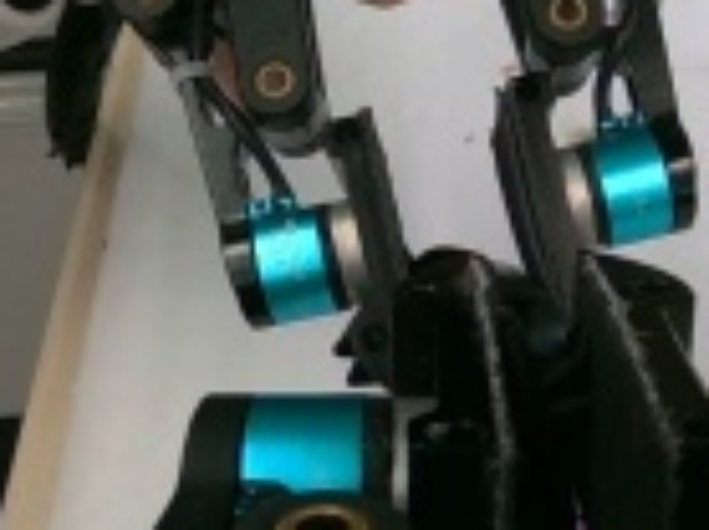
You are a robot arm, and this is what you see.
<question>Relative to the camera, is the spot at pixel (28, 491) farther off than the black fabric at (548, 440)? True or false?</question>
<answer>True</answer>
<question>In this image, is the spot at pixel (364, 303) over 0.35 m away from the camera? True or false?</question>
<answer>False</answer>
<question>In this photo, does the spot at pixel (451, 420) lie less than 0.052 m from the point the shot was taken from? True or false?</question>
<answer>False</answer>
<question>Depth estimate for the spot at pixel (420, 89), please.</question>
<answer>0.414 m</answer>
<question>What's the depth of the spot at pixel (68, 400) in this frame?</question>
<answer>0.337 m</answer>
